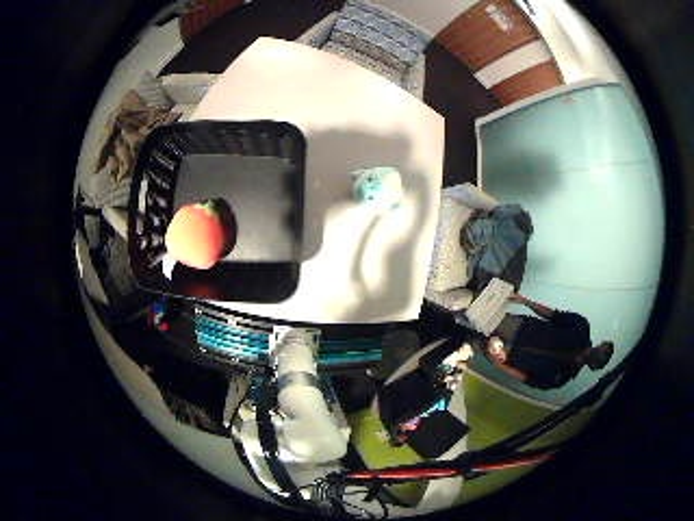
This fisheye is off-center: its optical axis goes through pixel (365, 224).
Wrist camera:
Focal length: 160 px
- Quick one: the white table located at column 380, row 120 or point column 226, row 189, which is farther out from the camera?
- The white table located at column 380, row 120
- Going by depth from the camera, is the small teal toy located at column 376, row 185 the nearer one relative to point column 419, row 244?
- Yep
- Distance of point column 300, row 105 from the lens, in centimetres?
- 35.6 cm
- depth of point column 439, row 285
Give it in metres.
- 0.969 m
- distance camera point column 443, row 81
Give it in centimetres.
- 205.8 cm
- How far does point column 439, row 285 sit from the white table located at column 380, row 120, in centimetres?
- 99.5 cm
